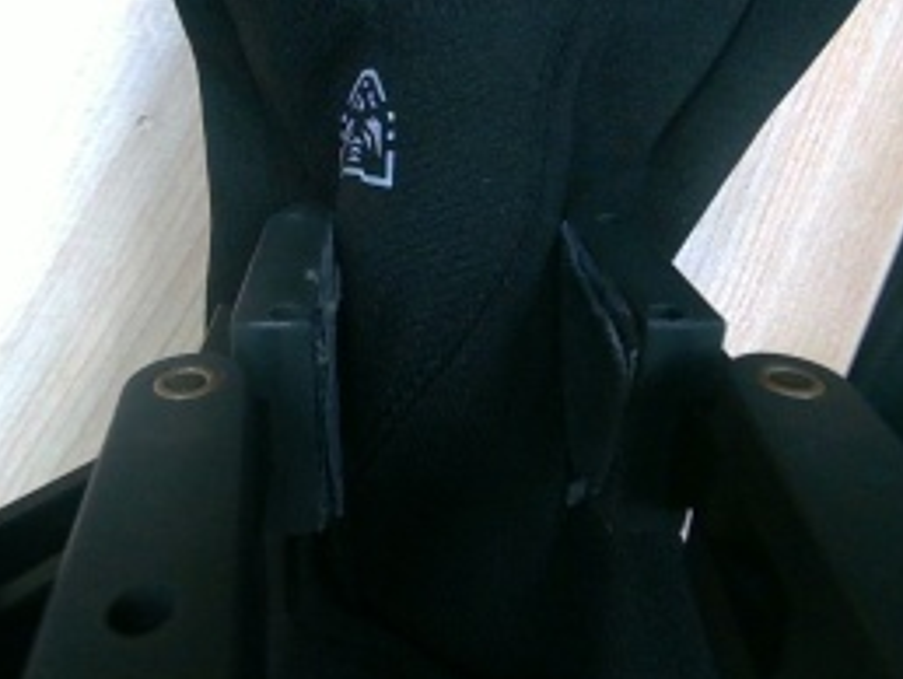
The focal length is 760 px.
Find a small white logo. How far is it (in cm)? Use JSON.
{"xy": [369, 120], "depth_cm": 9.3}
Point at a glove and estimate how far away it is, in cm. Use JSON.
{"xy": [477, 22], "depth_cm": 9.0}
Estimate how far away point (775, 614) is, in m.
0.06
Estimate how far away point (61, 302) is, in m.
0.15
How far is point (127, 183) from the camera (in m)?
0.15
